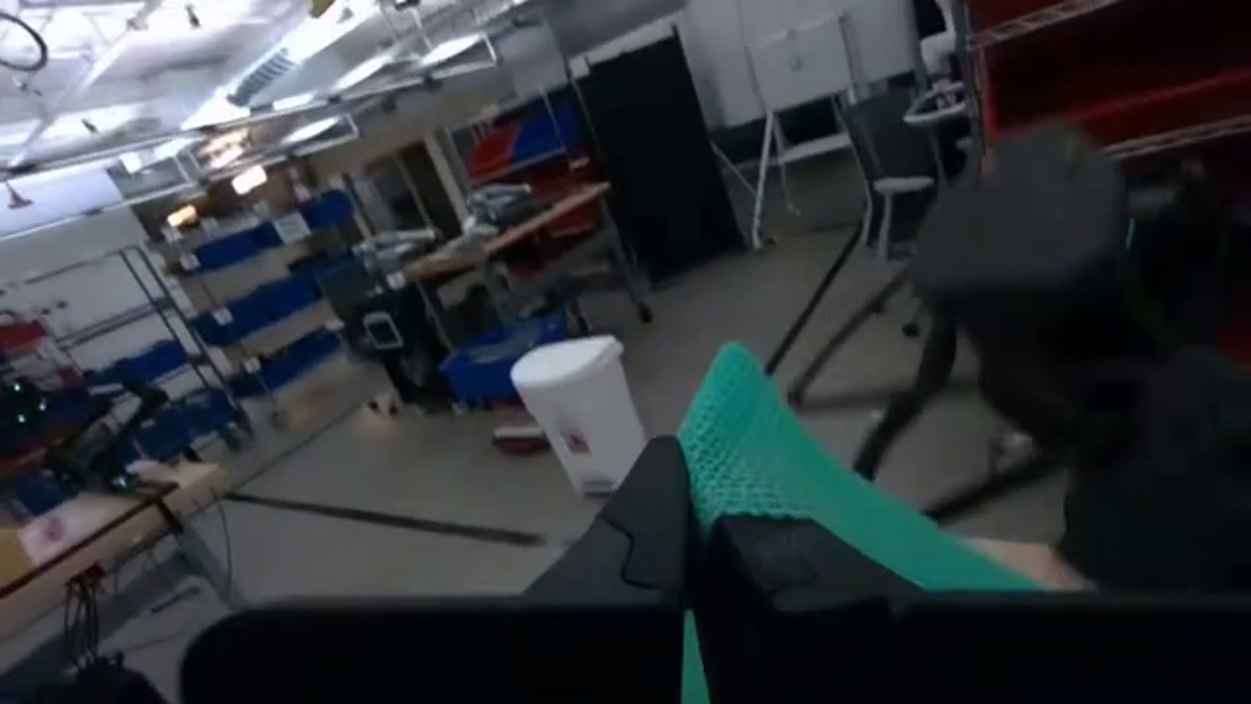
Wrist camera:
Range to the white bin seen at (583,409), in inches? From where the picture was taken, the white bin seen at (583,409) is about 95.5 in away.
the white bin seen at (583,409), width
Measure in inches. The white bin seen at (583,409) is approximately 15.1 in in width.
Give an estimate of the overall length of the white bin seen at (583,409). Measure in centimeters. In real life, the white bin seen at (583,409) is about 64.5 cm long.
